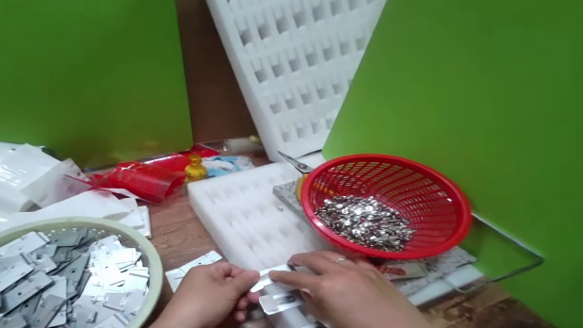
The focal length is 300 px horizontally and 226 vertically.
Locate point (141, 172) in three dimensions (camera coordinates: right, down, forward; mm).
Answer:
(-243, 14, 462)

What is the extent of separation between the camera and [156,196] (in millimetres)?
449

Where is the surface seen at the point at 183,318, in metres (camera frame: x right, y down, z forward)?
(-0.086, 0.166, 0.201)

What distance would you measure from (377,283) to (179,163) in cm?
48.4

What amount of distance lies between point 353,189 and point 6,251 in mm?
433

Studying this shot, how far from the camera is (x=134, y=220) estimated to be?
0.399 metres

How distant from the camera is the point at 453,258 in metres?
0.358

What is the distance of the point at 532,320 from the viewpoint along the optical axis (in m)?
0.383

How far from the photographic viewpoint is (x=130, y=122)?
65.8cm

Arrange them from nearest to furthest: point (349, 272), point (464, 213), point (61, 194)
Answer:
point (349, 272)
point (464, 213)
point (61, 194)

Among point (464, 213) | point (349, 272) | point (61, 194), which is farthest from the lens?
point (61, 194)

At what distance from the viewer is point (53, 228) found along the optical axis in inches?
11.96

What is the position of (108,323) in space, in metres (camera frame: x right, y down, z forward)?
(-0.170, 0.195, 0.215)

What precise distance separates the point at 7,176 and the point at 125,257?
26.5 cm

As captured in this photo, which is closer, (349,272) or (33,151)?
(349,272)

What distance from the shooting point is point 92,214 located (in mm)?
365

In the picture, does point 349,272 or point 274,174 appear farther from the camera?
point 274,174

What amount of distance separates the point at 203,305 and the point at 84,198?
0.309 meters

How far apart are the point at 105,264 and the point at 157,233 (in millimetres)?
136

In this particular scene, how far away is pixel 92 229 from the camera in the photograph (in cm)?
31.8

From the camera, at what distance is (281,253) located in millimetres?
353

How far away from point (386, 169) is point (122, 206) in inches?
14.32
